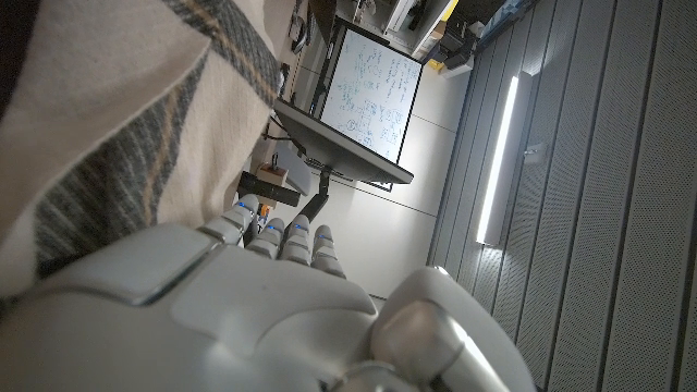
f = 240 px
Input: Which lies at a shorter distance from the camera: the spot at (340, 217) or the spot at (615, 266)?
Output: the spot at (615, 266)
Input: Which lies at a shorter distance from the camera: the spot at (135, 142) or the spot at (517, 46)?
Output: the spot at (135, 142)
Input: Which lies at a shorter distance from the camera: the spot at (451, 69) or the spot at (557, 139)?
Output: the spot at (557, 139)
